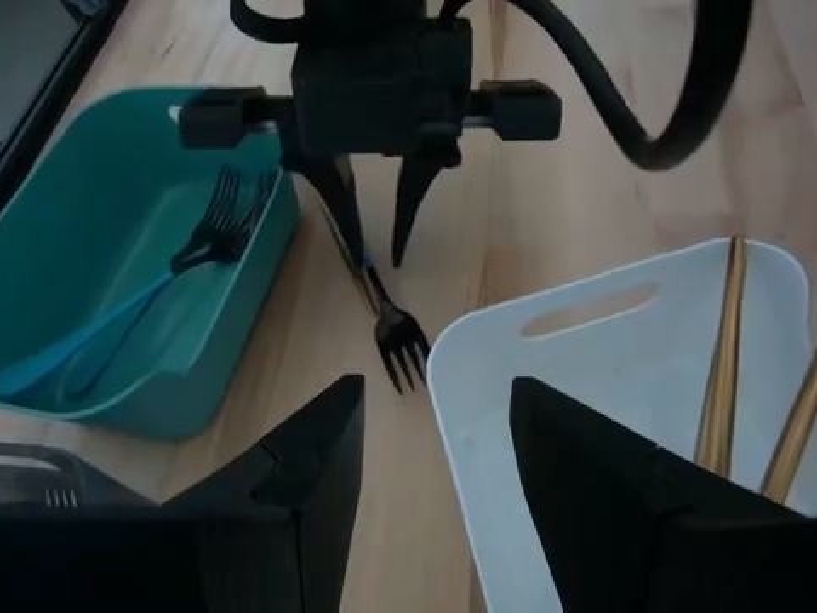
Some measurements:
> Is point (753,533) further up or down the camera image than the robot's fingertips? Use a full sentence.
Point (753,533) is further down in the camera image.
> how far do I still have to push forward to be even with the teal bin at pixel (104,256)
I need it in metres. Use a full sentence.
Moving straight along its axis, the tool tip reaches the level of the teal bin at pixel (104,256) after 0.267 metres.
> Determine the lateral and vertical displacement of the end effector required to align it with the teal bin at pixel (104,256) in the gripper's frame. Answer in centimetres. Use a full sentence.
To center the teal bin at pixel (104,256) on the tool axis, the gripper moves 21.0 centimetres left and 3.7 centimetres down.
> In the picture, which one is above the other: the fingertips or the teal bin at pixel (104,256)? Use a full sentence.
In the picture, the teal bin at pixel (104,256) is above the fingertips.
